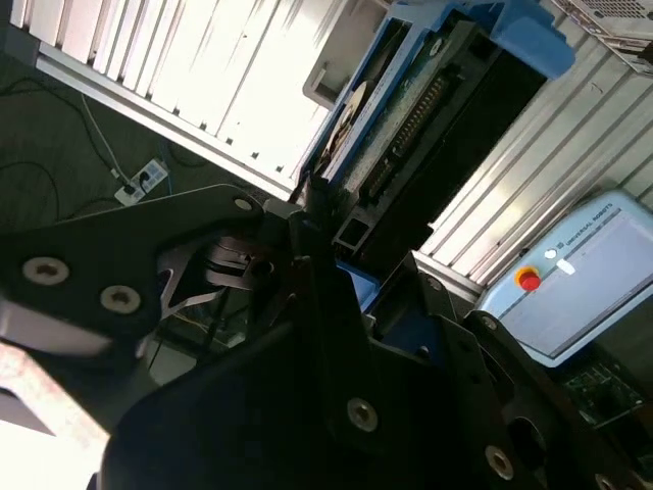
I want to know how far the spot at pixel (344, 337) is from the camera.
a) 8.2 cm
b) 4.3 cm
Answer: a
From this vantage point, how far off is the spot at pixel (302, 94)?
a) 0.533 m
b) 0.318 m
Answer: a
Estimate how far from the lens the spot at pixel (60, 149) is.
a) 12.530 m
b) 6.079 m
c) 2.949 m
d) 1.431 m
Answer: d
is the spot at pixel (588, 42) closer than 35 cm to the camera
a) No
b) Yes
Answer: a
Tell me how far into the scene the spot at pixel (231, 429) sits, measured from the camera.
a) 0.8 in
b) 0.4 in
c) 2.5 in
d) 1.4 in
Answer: c
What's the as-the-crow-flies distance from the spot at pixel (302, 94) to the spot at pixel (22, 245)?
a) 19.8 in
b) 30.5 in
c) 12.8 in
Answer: a
